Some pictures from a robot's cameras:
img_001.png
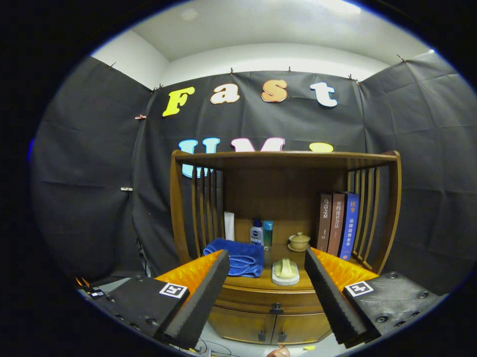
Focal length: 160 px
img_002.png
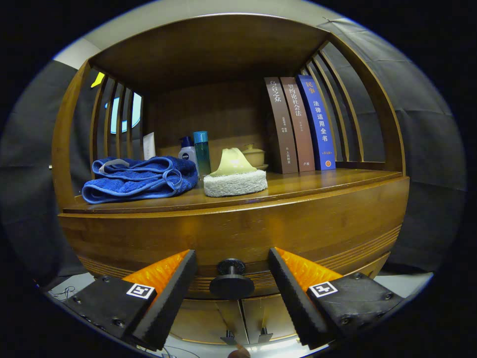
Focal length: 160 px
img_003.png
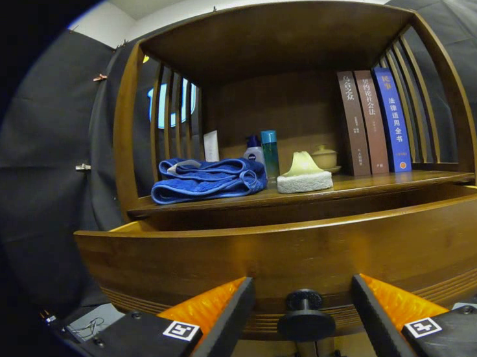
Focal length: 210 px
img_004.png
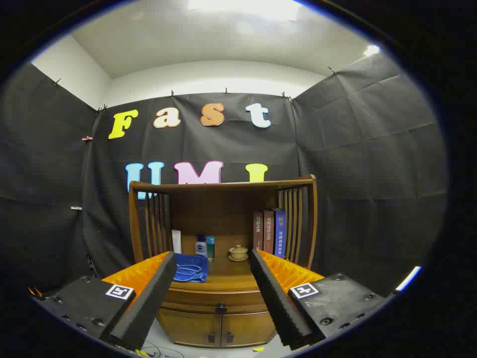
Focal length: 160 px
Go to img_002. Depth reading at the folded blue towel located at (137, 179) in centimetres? 19.7 centimetres
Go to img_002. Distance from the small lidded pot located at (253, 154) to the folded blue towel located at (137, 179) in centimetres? 26.8 centimetres
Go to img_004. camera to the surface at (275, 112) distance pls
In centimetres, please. 127.5 centimetres
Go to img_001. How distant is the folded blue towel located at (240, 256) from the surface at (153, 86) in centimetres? 184.0 centimetres
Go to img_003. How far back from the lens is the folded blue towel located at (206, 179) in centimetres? 32.5 centimetres
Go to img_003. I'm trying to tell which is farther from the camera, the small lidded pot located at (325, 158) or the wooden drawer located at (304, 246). the small lidded pot
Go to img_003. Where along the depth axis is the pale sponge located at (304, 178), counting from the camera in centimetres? 24.8 centimetres
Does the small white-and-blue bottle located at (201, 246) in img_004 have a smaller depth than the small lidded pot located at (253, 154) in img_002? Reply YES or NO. NO
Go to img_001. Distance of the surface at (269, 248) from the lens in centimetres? 57.7 centimetres
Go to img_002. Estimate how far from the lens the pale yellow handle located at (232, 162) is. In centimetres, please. 18.2 centimetres
